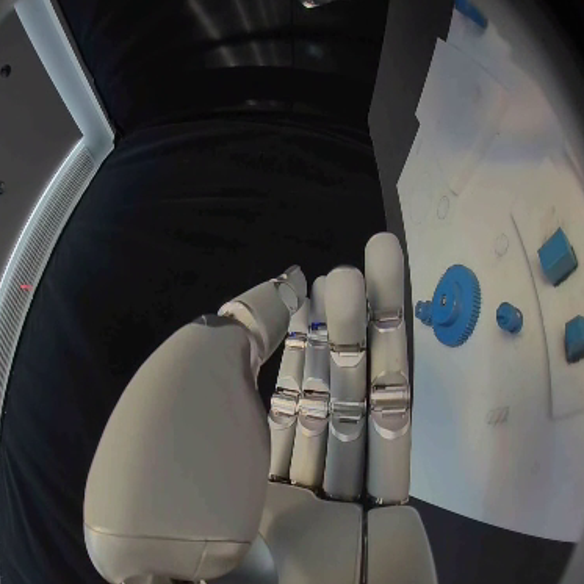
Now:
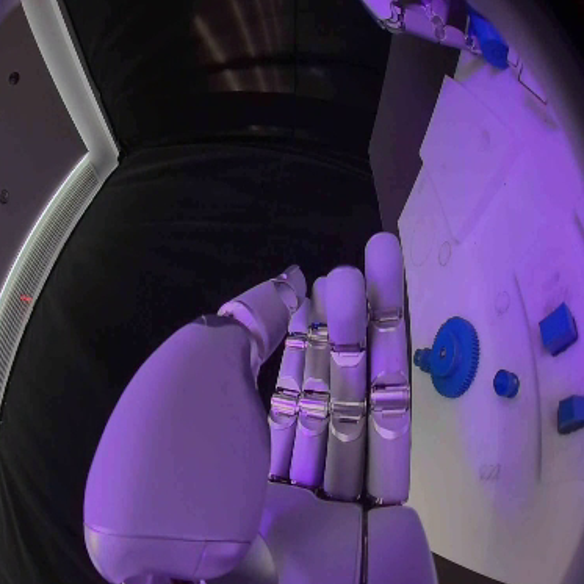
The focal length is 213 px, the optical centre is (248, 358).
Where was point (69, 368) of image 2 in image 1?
[71, 351]
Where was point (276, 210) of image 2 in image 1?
[275, 183]
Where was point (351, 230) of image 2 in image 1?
[351, 202]
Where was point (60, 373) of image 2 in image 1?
[62, 356]
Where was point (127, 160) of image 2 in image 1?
[123, 142]
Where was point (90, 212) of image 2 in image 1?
[87, 196]
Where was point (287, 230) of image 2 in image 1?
[286, 202]
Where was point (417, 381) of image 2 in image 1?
[419, 337]
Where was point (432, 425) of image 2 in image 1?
[436, 377]
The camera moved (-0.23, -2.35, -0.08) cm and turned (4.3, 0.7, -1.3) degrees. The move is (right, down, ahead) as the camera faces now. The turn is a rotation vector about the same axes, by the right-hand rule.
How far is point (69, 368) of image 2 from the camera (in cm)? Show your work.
Same point in image 1: (71, 351)
Lens distortion: too large to triangulate
Estimated depth ≈ 72.2 cm
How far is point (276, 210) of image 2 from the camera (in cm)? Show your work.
Same point in image 1: (275, 183)
Lens distortion: too large to triangulate
Estimated depth ≈ 82.2 cm
